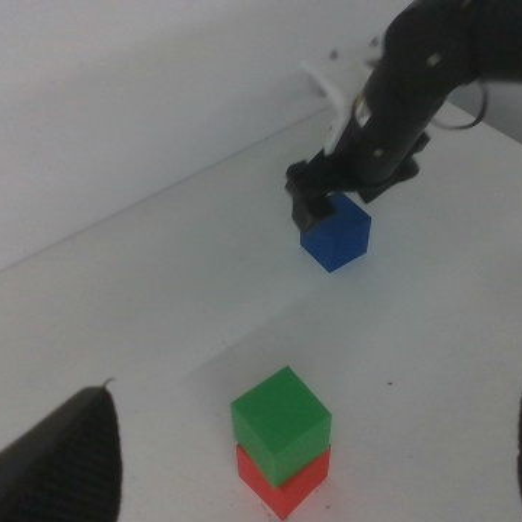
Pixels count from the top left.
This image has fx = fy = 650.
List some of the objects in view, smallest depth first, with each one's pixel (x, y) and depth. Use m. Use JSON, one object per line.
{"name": "green cube", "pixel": [279, 422], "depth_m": 0.429}
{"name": "red cube", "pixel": [284, 499], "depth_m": 0.473}

